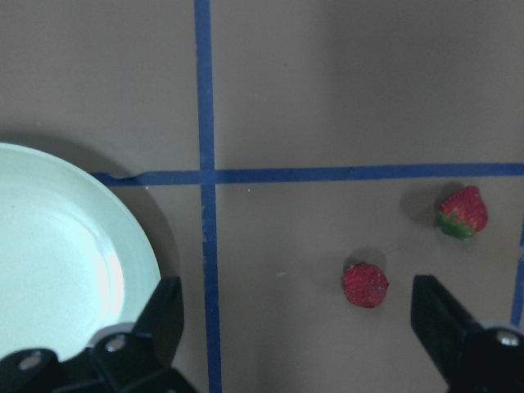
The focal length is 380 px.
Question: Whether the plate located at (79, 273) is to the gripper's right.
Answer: no

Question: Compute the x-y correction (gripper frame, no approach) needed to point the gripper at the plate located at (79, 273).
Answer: 0.139 meters left, 0.032 meters down

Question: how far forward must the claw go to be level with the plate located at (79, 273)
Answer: 0.086 meters

